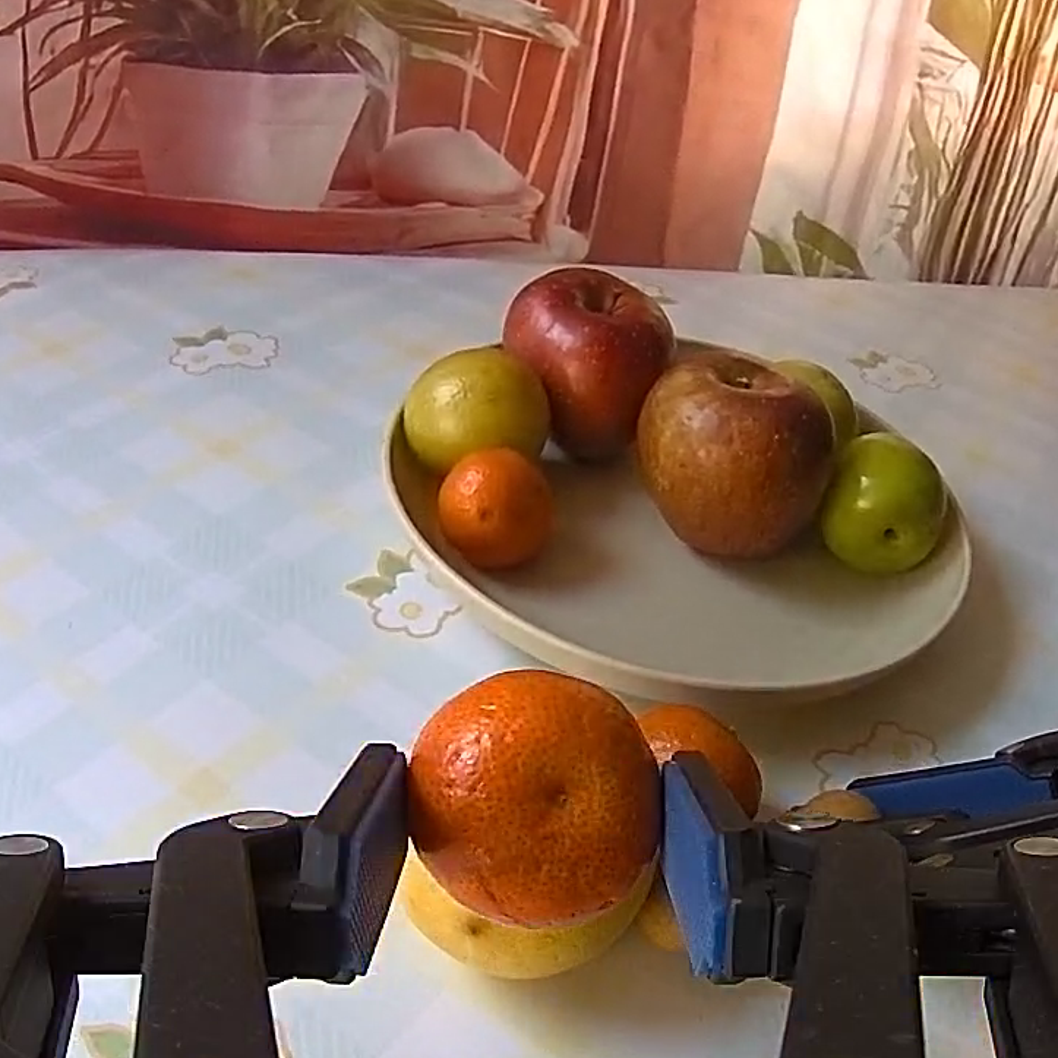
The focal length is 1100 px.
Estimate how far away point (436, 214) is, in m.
0.64
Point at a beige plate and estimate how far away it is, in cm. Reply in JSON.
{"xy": [625, 609], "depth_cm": 33.3}
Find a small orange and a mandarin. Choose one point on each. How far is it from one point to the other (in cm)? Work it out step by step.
Small orange: pixel (495, 504), depth ≈ 32.1 cm
Mandarin: pixel (536, 793), depth ≈ 14.3 cm
Gap in the image plane ≈ 4.1 cm
Depth gap = 32.1 - 14.3 = 17.8 cm
Distance = √(gap in the image plane² + depth gap²) = √(4.1² + 17.8²) = 18.3 cm
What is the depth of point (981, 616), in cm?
35.7
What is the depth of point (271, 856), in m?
0.11
